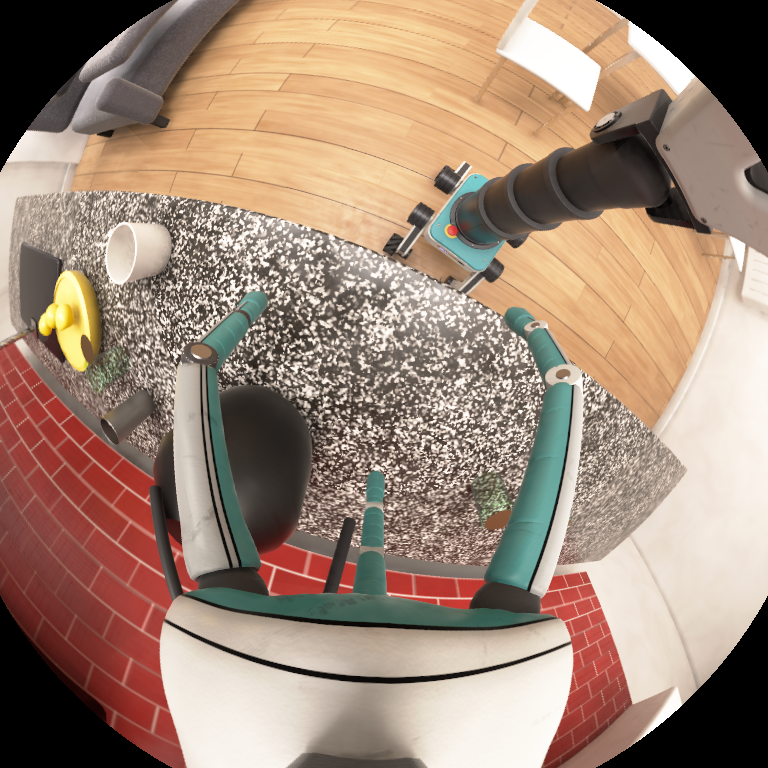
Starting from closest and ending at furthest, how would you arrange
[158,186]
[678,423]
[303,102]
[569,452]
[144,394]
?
[569,452], [144,394], [303,102], [158,186], [678,423]

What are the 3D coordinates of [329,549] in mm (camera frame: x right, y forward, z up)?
(-173, 715, -526)

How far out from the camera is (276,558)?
0.509 meters

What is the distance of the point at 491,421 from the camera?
399mm

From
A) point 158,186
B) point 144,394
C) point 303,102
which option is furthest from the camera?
point 158,186

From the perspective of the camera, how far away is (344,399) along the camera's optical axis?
38.4 cm

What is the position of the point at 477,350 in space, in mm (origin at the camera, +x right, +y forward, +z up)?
(129, 348, 46)

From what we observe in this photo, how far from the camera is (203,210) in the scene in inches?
10.14

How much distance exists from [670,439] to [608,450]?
2.321 metres

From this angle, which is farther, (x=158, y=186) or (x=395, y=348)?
(x=158, y=186)

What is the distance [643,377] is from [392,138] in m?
2.281

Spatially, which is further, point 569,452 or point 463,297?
point 463,297

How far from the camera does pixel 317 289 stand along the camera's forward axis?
0.316 metres

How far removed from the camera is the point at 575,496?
1.641ft

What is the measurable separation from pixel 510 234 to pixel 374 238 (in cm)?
72.3

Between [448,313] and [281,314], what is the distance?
0.222 m

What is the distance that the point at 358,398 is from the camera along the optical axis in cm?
38.3

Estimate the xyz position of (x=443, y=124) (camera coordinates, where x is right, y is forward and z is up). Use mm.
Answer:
(281, 794, 1224)

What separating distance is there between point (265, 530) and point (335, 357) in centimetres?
23.7

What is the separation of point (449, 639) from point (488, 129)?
156.2 centimetres

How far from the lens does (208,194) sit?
3.012 ft

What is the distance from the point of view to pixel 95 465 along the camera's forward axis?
384mm

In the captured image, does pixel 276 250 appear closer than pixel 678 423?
Yes
